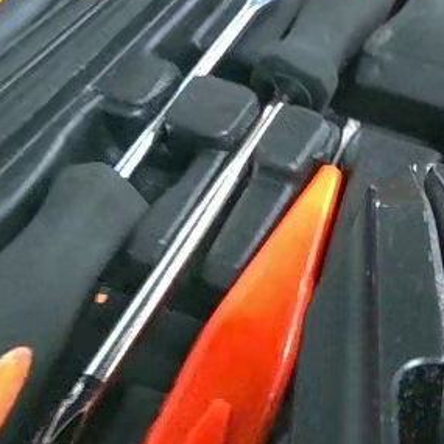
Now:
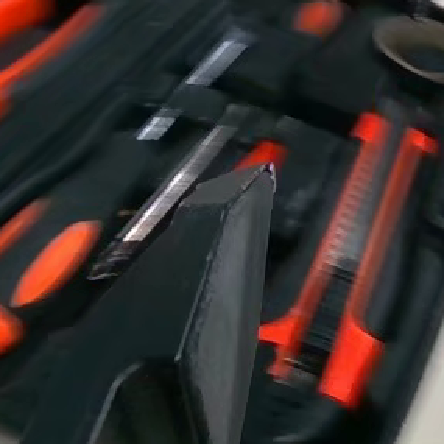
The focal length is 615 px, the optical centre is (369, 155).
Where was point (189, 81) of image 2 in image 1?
[199, 72]
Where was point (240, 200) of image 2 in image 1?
on the gripper
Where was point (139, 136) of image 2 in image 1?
[123, 167]
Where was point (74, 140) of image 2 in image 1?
[6, 186]
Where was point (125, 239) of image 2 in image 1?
[99, 373]
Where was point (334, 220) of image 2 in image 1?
out of view
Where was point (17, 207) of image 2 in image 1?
out of view
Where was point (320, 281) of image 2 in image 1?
out of view
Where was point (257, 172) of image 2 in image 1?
on the gripper
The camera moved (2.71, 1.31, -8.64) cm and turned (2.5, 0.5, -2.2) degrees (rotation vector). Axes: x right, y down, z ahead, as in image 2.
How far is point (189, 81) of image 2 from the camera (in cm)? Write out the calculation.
Same point in image 1: (199, 72)
Lens distortion: small
With the camera's turn undone = (199, 72) rotated by (-2.5, -0.5, 2.2) degrees = (197, 92)
Disparity in y = 92 − 81 = 11 px
Pixels from centre = 92 − 155 = -63 px
Depth = (focal length × move down − pixels from centre × move ahead) ÷ disparity = (615 × 1.31 − (-63) × (-8.64)) ÷ 11 = (805.65 − 544.32) ÷ 11 = 261.33 ÷ 11 = 23.8 cm
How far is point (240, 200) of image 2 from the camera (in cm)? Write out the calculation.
Same point in image 1: it moves with the camera, so can't triangulate
Estimated depth ≈ 8.2 cm
